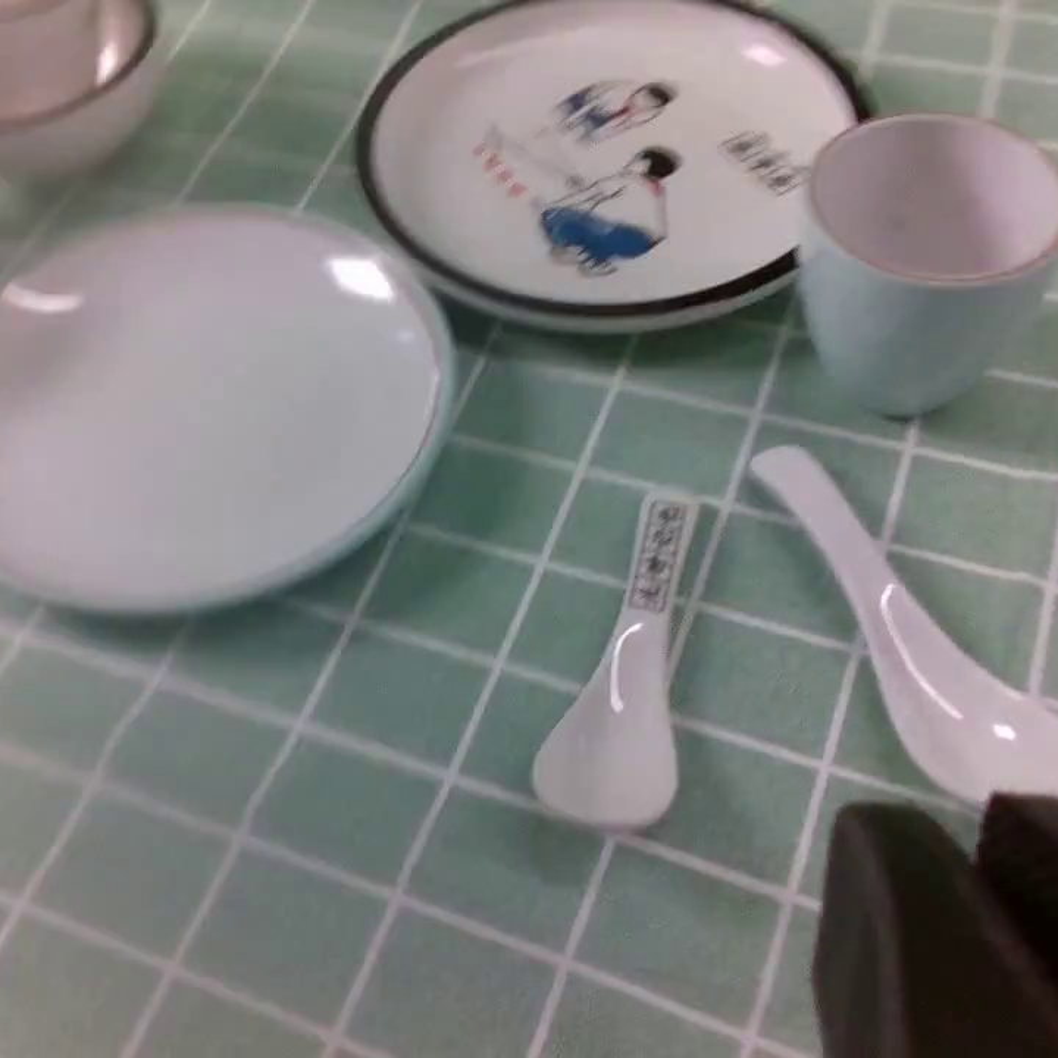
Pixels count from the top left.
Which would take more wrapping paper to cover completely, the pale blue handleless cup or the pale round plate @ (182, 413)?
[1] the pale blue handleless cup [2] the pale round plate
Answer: 2
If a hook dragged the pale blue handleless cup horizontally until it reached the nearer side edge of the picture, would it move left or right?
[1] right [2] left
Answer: 1
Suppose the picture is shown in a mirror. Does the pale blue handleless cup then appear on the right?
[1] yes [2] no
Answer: 2
